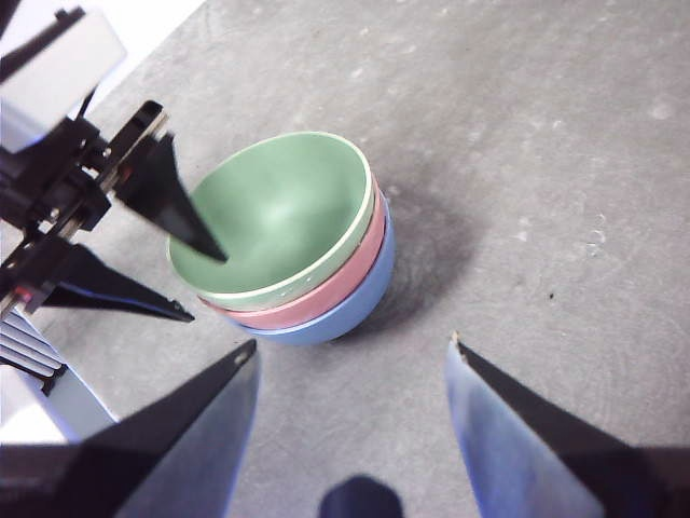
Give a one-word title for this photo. Bowls
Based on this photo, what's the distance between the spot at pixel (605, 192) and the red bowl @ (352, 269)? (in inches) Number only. 8.2
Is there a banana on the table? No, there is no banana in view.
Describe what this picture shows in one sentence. A stack of three nested bowls, green, pink and blue, sits tilted on a grey surface with black gripper fingers reaching in from the left and dark gripper jaws at the bottom.
